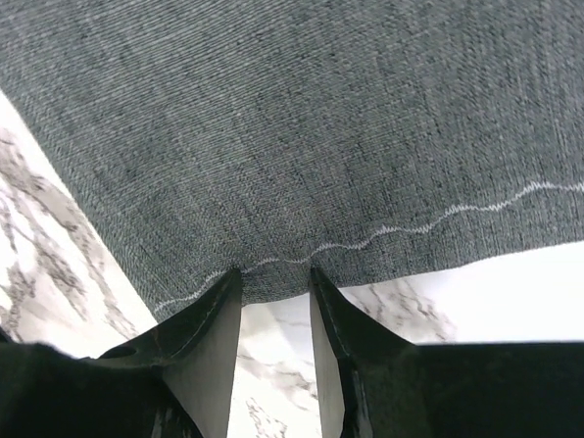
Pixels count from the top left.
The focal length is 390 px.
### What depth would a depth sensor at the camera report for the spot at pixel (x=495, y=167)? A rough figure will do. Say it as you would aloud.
One hundred nineteen millimetres.

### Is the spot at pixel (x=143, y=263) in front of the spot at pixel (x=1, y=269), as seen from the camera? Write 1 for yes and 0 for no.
1

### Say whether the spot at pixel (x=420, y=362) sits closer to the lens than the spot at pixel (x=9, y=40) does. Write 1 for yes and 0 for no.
1

